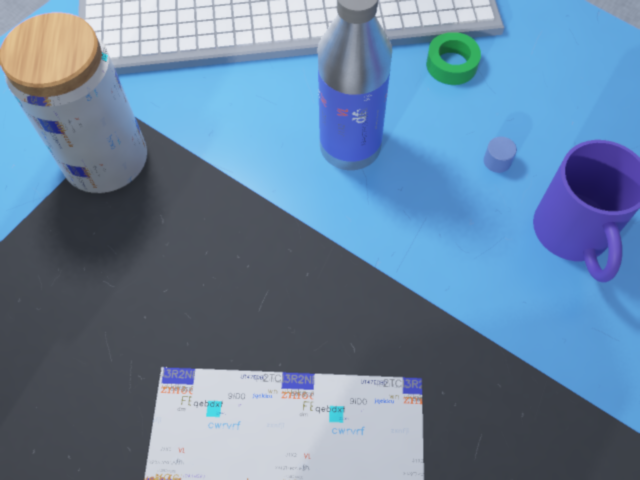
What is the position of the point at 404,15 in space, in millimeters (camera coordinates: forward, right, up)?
(707, 87, 230)

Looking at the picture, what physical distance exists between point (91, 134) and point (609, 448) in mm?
474

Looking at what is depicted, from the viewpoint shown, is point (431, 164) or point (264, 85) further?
point (264, 85)

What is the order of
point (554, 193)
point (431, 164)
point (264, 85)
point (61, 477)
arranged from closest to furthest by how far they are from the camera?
point (61, 477) → point (554, 193) → point (431, 164) → point (264, 85)

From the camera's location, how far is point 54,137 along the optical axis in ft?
1.816

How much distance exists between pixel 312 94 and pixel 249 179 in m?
0.114

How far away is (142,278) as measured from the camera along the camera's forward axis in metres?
0.596

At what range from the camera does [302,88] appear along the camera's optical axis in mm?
687

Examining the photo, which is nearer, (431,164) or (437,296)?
(437,296)

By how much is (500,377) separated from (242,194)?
0.276 metres

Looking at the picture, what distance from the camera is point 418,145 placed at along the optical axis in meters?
0.655

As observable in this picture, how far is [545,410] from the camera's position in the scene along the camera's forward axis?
1.775 ft

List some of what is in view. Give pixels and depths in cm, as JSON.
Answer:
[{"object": "cylinder", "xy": [500, 154], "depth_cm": 62.3}, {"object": "bottle", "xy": [353, 85], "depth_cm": 53.5}]

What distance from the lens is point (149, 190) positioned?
63.6cm

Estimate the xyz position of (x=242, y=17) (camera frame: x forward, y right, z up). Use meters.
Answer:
(0.712, -0.080, 0.229)

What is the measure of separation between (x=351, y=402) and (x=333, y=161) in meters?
0.222

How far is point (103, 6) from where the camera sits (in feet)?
2.367

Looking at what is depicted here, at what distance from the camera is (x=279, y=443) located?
1.744 feet
